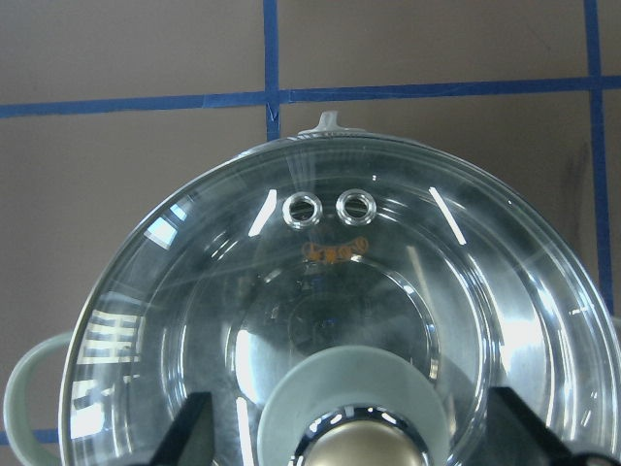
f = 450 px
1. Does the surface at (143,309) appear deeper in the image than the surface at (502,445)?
yes
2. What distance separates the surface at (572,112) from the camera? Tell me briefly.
Approximately 33.1 centimeters.
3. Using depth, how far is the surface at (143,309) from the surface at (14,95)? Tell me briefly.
Just about 23.0 centimeters.
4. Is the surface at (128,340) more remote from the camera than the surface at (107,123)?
no
